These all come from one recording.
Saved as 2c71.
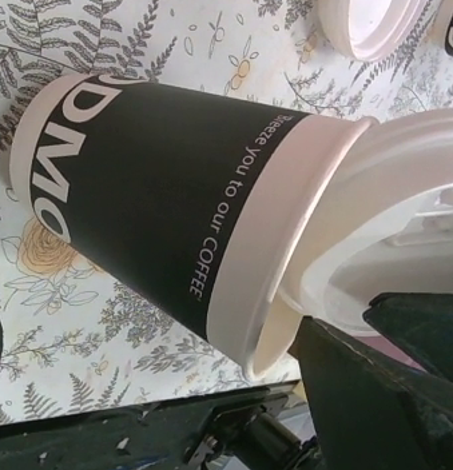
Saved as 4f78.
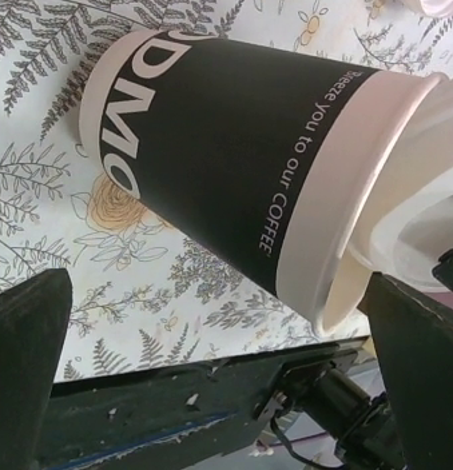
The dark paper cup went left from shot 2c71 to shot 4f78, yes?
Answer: No
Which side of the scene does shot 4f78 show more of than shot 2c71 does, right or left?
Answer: Left
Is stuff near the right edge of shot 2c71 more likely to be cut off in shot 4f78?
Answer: Yes
